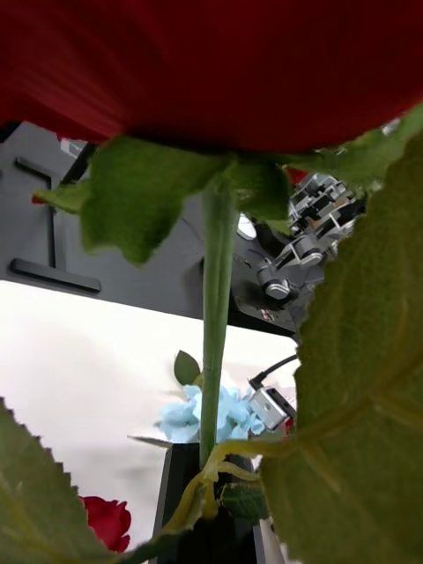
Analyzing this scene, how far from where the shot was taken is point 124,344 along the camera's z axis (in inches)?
21.75

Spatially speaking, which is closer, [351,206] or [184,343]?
[184,343]

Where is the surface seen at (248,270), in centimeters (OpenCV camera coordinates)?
(29.2, -9.2, 264.0)

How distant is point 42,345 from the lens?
0.45 meters

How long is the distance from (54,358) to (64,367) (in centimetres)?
1.8

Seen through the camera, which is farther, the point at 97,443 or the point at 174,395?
the point at 174,395

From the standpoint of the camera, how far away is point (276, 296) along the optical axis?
2517 millimetres

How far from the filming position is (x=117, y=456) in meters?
0.43

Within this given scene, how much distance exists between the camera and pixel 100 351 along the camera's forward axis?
0.51 metres

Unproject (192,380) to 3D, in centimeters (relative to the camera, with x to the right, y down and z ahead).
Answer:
(-2.9, 16.7, 58.9)

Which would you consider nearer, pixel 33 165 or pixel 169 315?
pixel 169 315

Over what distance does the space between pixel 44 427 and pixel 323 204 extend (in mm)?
2316

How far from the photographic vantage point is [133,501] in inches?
16.18

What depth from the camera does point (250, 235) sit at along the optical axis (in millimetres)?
3651

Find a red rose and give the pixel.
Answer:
(211, 70)

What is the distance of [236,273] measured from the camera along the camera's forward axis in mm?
2459

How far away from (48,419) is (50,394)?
31 millimetres

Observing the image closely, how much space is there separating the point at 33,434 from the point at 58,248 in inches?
55.08
